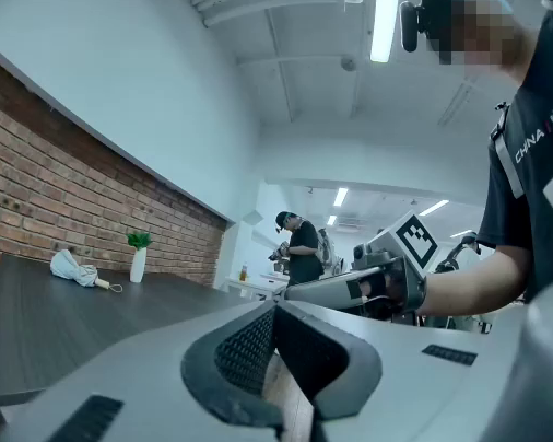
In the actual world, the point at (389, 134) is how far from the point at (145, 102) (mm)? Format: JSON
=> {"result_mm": 2843}
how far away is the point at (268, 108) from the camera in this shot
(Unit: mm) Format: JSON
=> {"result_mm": 2268}
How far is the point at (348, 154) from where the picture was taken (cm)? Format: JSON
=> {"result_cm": 206.5}
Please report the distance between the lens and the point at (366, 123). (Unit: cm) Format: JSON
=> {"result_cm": 214.3}
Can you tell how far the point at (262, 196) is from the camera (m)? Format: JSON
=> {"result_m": 2.306}
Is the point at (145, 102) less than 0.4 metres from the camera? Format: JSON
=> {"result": false}
